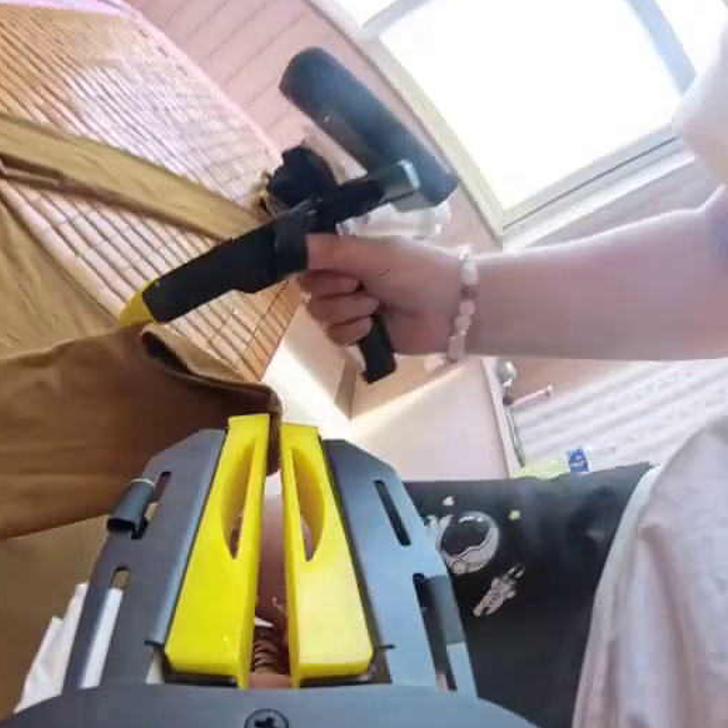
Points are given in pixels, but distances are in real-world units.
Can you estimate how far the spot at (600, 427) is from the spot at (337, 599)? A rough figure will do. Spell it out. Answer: one thousand two hundred ten millimetres
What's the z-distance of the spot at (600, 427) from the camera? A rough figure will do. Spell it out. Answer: one thousand forty-eight millimetres
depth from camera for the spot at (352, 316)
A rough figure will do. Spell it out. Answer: two hundred forty-four millimetres
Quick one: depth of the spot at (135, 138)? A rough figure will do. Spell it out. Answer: four hundred eighty-four millimetres
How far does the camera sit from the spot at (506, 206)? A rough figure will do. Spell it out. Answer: one thousand six hundred nine millimetres
